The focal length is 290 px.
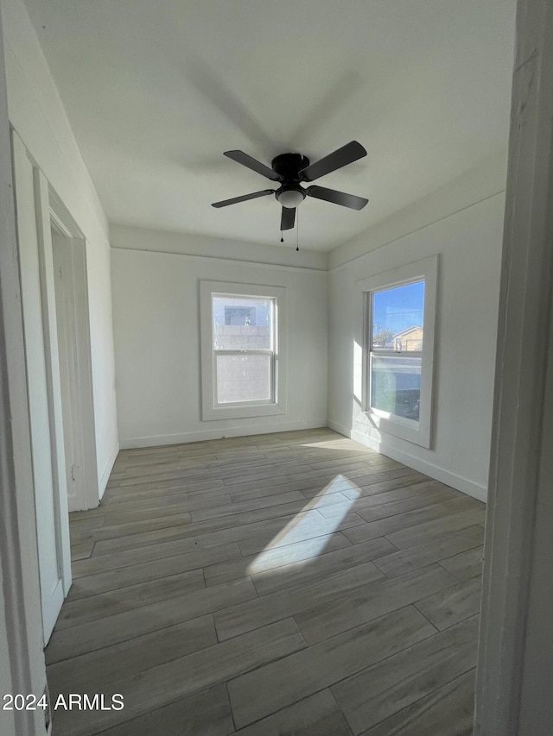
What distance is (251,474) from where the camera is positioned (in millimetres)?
2791

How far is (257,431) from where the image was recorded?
407cm

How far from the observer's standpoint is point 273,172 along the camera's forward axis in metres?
1.91

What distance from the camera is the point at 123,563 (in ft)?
5.47

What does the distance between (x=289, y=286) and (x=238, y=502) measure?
113 inches

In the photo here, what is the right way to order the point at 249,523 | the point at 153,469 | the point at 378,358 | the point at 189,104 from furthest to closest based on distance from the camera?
the point at 378,358, the point at 153,469, the point at 249,523, the point at 189,104

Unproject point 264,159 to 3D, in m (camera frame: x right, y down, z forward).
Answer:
(-0.09, -1.53, 2.14)

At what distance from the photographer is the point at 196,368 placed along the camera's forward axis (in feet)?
12.2

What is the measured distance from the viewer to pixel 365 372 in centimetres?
363

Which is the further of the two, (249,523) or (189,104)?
(249,523)

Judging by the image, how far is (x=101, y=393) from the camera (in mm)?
2576

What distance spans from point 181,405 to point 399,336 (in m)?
2.71

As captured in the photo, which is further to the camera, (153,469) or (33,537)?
(153,469)

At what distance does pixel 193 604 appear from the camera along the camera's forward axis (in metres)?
1.40

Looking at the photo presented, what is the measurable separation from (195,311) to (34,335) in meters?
2.49

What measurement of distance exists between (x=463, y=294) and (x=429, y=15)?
1727 mm

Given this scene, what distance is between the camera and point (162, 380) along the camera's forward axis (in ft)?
11.8

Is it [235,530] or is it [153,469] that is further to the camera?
[153,469]

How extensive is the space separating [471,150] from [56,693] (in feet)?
11.9

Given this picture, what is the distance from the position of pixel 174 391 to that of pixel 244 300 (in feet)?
4.97

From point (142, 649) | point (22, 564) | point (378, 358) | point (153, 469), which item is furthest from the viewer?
point (378, 358)

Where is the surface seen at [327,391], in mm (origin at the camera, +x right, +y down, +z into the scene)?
(776, 352, 4402)

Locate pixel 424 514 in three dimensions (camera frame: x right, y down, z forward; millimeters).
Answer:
(1087, 1078, 2141)
